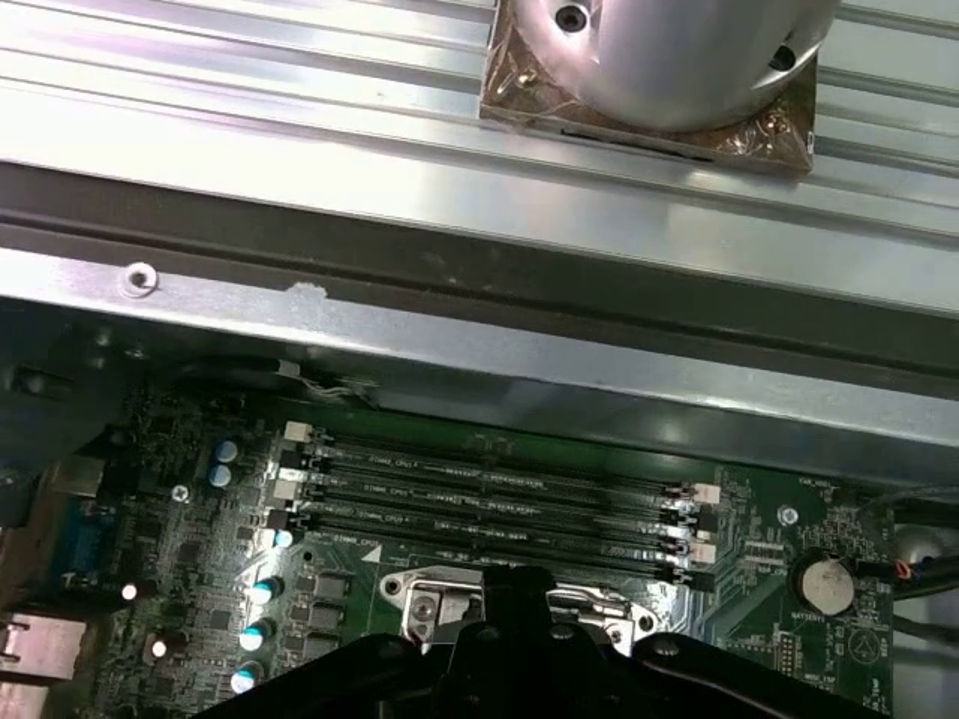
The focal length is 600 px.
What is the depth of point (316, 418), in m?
0.22
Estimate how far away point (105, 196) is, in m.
0.08
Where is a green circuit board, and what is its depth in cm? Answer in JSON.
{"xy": [408, 493], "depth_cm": 22.1}
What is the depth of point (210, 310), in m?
0.08
